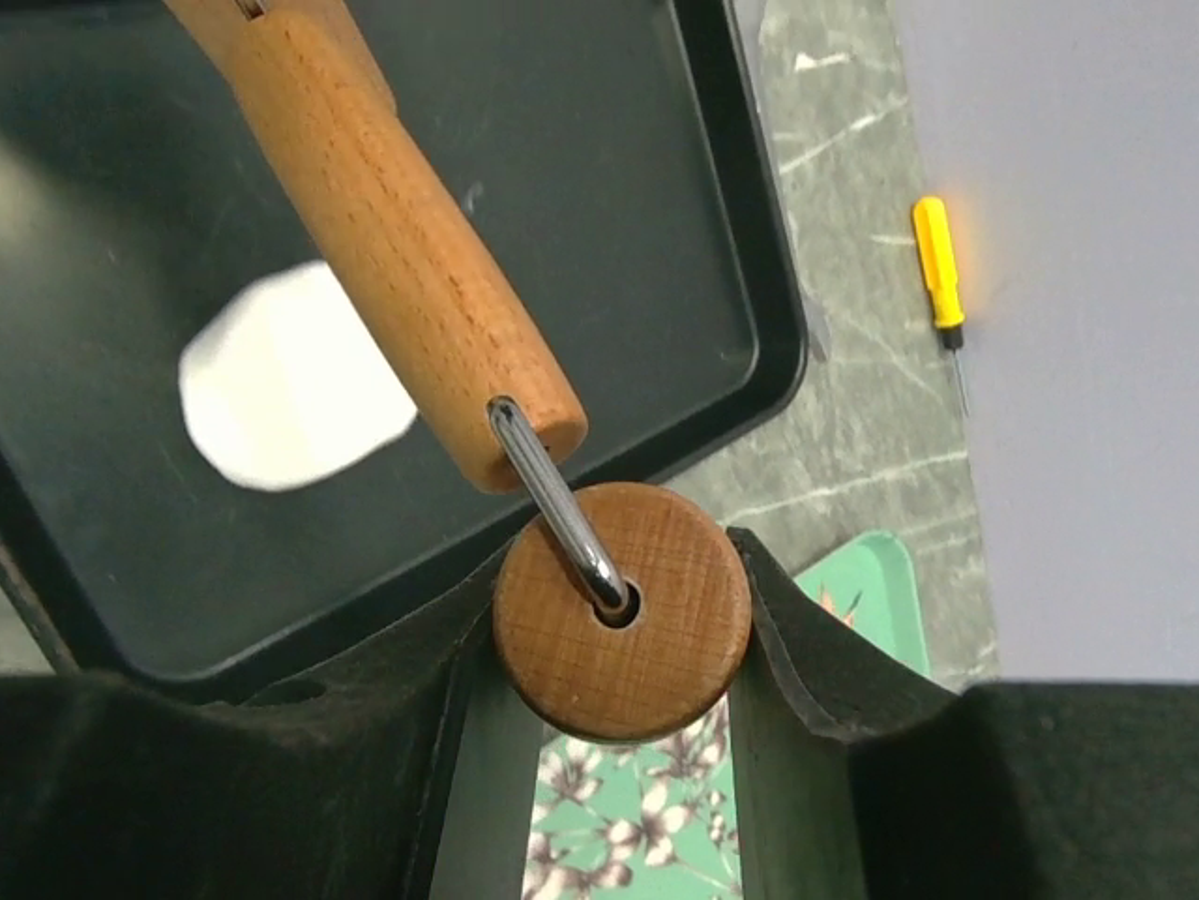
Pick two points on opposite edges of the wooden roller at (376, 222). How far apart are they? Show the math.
Real size ≈ 2.2 cm
Endpoints: (323, 256), (441, 183)
Size in pixels = √((441 − 323)² + (256 − 183)²) = 139 px
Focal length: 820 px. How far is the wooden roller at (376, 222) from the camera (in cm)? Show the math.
Depth = focal length × real size ÷ size in pixels = 820 × 2.2 ÷ 139 = 13.0 cm
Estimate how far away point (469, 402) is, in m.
0.12
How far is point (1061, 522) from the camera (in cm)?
54.9
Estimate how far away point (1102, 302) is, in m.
0.47
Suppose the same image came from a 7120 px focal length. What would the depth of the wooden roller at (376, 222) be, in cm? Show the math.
Depth = focal length × real size ÷ size in pixels = 7120 × 2.2 ÷ 139 = 112.7 cm
